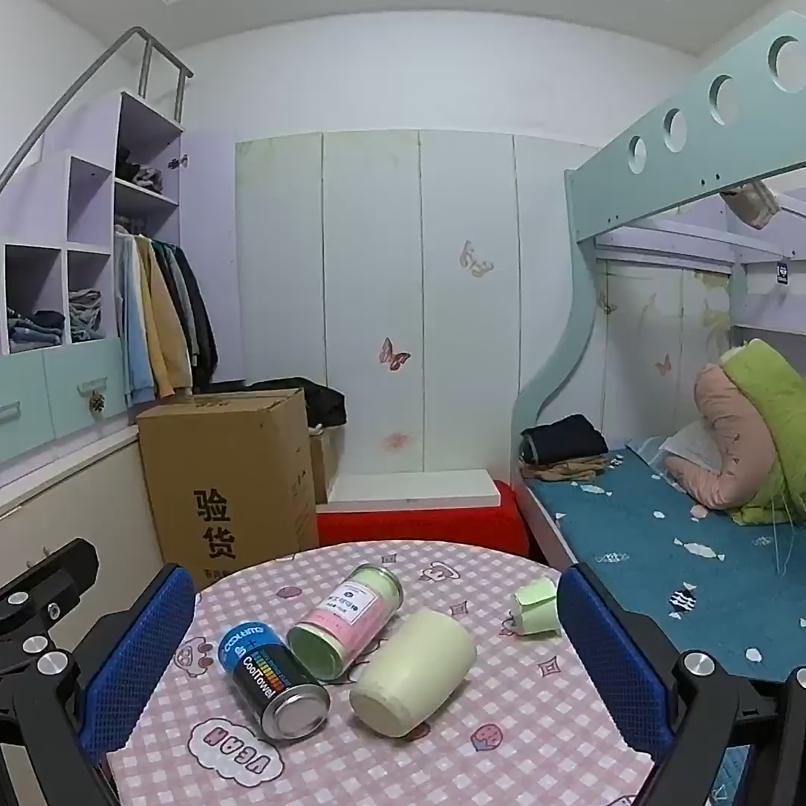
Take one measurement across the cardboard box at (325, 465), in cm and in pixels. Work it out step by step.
Actual size ≈ 27.7 cm
Opposite edges: (325, 428), (325, 503)
Size in the image = 503 - 428 = 75 px
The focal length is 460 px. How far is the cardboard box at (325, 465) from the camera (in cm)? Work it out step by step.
Distance from the camera = focal length · actual size / size in the image = 460 · 27.7 / 75 = 169.9 cm
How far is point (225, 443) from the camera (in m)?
1.184
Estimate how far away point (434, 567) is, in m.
0.617
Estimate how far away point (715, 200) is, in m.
1.494
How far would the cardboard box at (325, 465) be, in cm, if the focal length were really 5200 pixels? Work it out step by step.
Distance from the camera = focal length · actual size / size in the image = 5200 · 27.7 / 75 = 1920.5 cm
